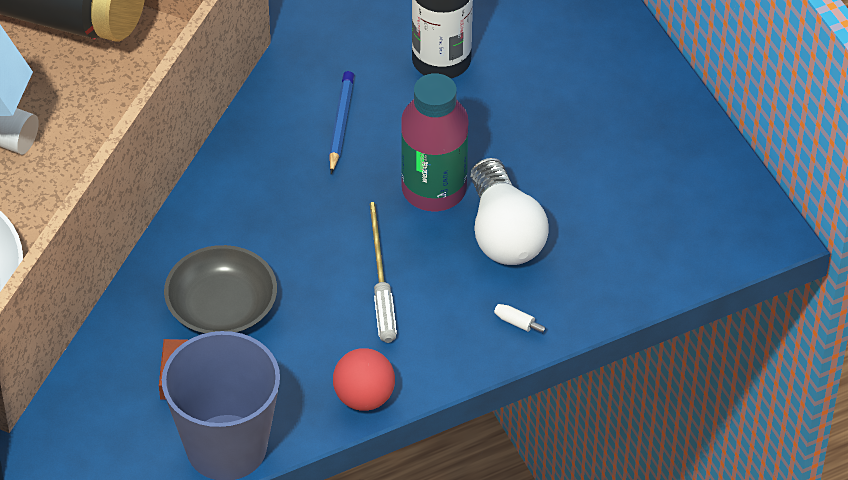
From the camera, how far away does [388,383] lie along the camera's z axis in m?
2.041

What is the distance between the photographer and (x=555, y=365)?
82.40 inches

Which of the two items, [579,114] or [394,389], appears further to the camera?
[579,114]

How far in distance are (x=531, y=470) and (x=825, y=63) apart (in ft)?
3.422

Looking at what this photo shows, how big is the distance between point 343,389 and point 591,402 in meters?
0.766

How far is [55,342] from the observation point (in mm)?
2074

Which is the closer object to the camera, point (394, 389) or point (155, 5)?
point (394, 389)

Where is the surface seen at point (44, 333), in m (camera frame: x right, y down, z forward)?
(-0.260, 0.064, 2.049)

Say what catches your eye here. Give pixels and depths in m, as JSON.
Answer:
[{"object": "screwdriver", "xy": [382, 291], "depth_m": 2.114}, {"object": "plug", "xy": [518, 318], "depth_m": 2.102}]

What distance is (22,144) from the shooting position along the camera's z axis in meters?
2.192

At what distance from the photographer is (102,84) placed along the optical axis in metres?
2.247

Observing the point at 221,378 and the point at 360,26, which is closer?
the point at 221,378

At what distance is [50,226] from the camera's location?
201.1cm

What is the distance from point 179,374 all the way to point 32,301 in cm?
11.1

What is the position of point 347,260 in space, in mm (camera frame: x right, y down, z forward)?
(-55, 15, 2146)

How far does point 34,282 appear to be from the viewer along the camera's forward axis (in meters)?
2.001

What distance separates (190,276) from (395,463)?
3.083 ft

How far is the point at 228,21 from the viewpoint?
217.8 cm
